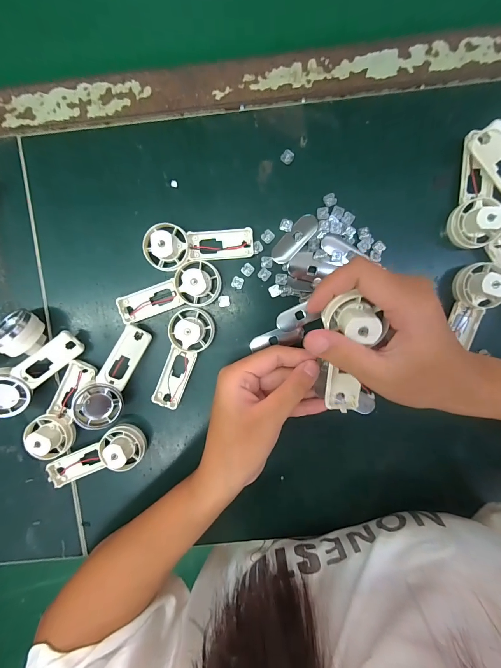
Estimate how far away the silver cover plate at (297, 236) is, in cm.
27.3
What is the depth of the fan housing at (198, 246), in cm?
26.5
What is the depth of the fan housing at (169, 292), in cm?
26.9
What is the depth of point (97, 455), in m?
0.268
